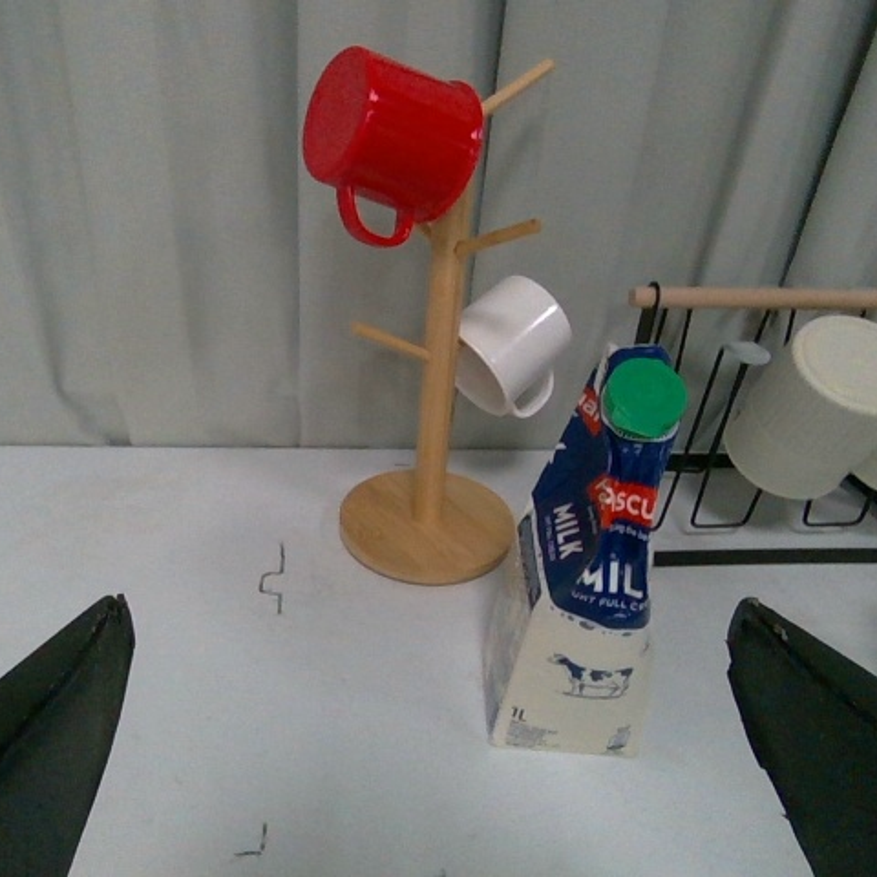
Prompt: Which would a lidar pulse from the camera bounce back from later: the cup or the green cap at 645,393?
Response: The cup

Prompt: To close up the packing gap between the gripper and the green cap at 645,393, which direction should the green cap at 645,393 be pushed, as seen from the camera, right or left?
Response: Left

